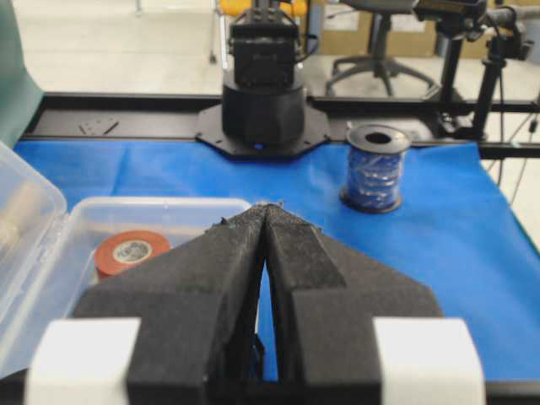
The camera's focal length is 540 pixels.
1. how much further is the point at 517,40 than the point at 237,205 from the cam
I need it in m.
0.254 m.
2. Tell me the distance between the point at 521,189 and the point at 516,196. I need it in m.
0.056 m.
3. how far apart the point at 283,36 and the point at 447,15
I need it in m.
0.217 m.
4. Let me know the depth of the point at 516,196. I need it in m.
2.312 m.
